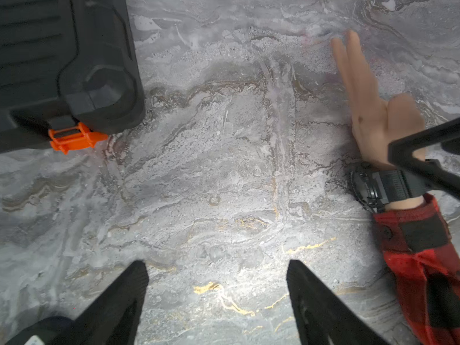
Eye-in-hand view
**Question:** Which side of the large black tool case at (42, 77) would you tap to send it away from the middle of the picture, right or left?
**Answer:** right

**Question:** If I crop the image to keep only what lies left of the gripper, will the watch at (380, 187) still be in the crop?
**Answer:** no

